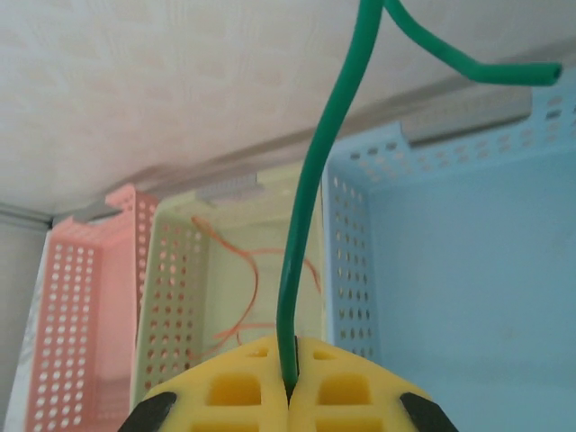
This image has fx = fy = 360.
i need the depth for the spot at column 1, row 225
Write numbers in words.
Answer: Seventy-one centimetres.
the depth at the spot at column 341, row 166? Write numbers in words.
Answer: Twenty-nine centimetres.
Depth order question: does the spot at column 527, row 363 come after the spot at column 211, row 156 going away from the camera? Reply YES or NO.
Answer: NO.
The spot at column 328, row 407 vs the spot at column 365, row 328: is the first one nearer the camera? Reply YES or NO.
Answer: YES.
